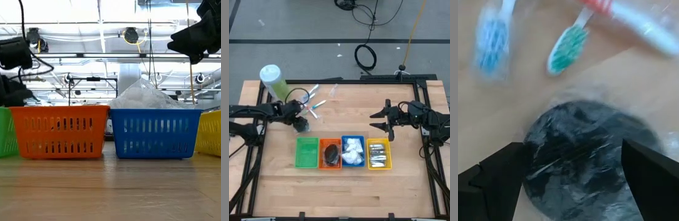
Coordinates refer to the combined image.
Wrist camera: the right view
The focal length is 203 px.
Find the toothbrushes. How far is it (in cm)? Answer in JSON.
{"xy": [567, 49], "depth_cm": 12.3}
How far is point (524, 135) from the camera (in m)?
0.124
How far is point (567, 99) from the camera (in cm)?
12.9
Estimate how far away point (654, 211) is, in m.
0.077
